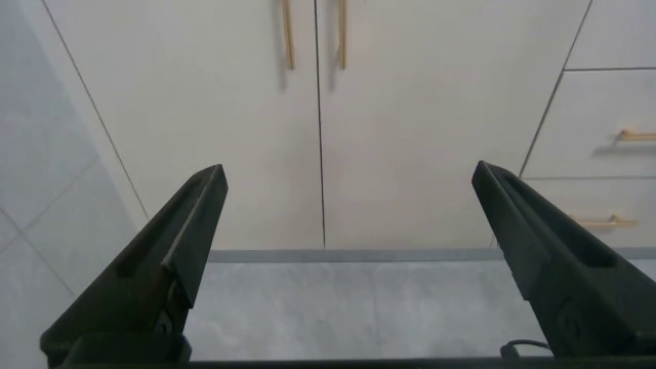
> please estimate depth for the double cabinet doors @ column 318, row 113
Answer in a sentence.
The camera is separated from the double cabinet doors @ column 318, row 113 by 58.6cm.
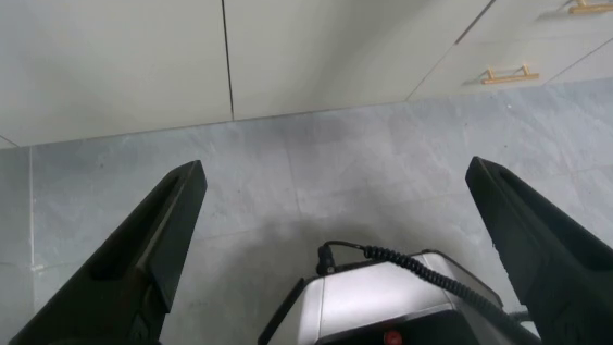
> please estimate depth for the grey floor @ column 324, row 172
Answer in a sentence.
The camera is separated from the grey floor @ column 324, row 172 by 88.5cm.
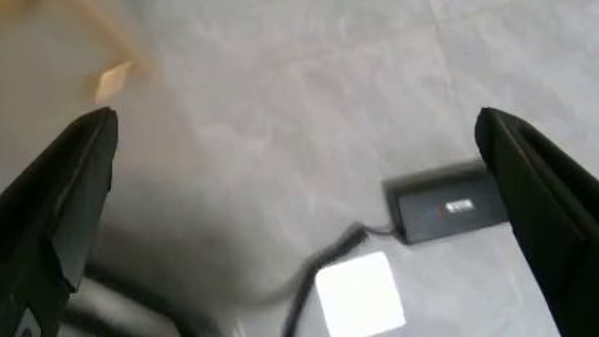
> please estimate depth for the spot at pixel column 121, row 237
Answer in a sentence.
The camera is separated from the spot at pixel column 121, row 237 by 80.7cm.
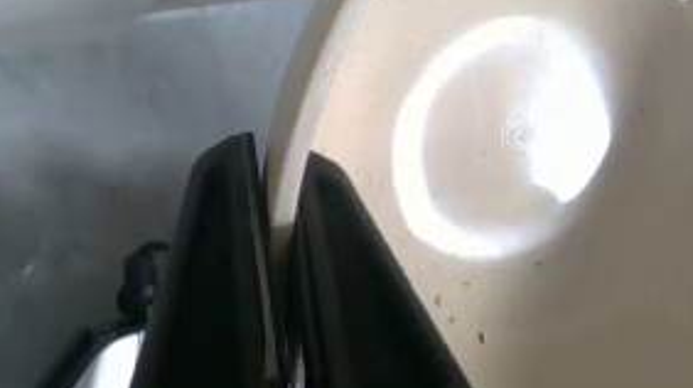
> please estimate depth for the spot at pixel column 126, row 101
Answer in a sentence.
The camera is separated from the spot at pixel column 126, row 101 by 77.5cm.
